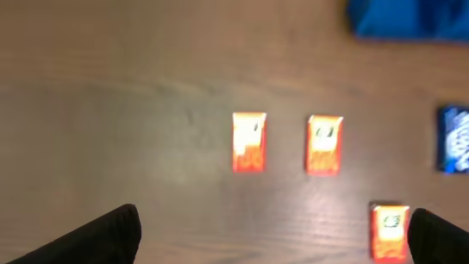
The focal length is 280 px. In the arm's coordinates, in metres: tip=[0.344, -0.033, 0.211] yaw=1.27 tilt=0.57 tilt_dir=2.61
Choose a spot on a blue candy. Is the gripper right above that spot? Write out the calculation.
Blue candy: at (459, 139)
Where the gripper would land: (253, 169)
Offset right in the picture ≈ 0.226 m
Offset up in the picture ≈ 0.038 m
Picture right, in the arm's axes = (cos(yaw), sin(yaw)) = (cos(1.27), sin(1.27)) = (0.296, 0.955)
Picture up, in the arm's axes = (-sin(yaw), cos(yaw)) = (-0.955, 0.296)
Move = offset right × picture right + offset up × picture up = 0.226 × (0.296, 0.955) + 0.038 × (-0.955, 0.296) = (0.031, 0.227) m
Target = tip + move = (0.344, -0.033) + (0.031, 0.227) = (0.375, 0.194) m
Length of the move = √(0.031² + 0.227²) = 0.229 m
Lined up (within 0.02 m)? 0.229 ≥ 0.02, so no
